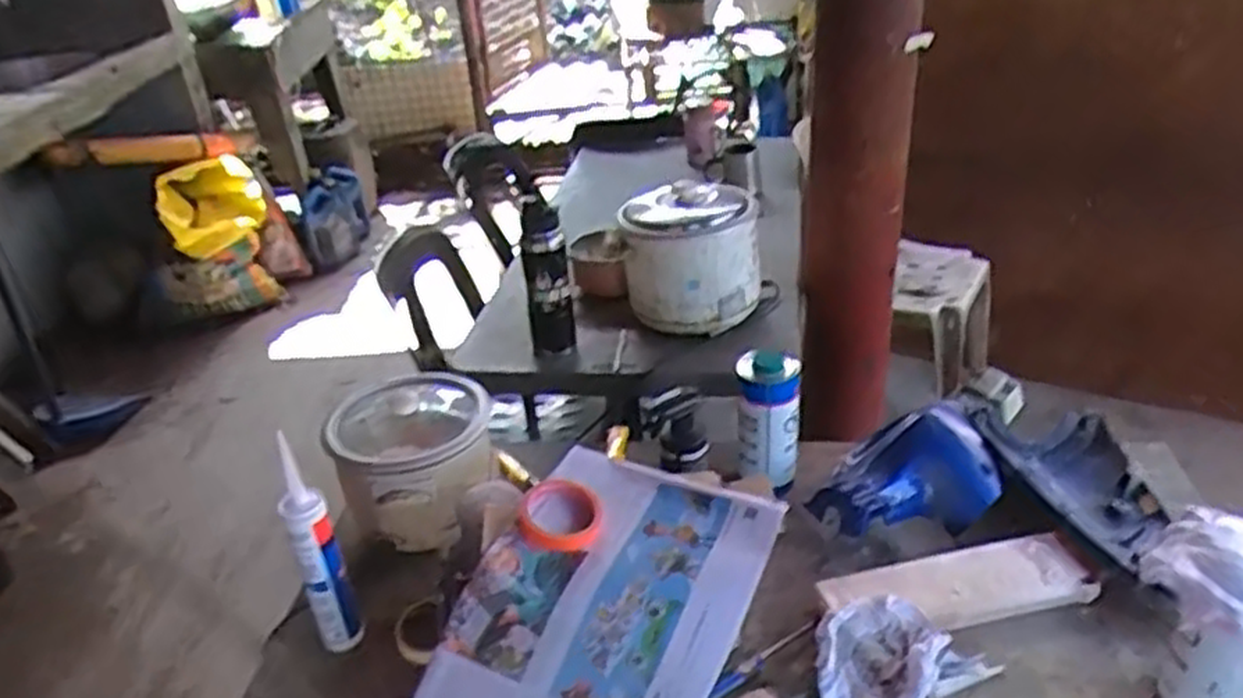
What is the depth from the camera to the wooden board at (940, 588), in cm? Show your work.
Edge pixels: (829, 610), (1078, 559)
Physical size across the view ≈ 30.9 cm
Size in the image = √((1078 - 829)² + (610 - 559)²) = 254 px
Focal length ≈ 900 px
Depth = focal length · physical size / size in the image = 900 · 30.9 / 254 = 109.5 cm
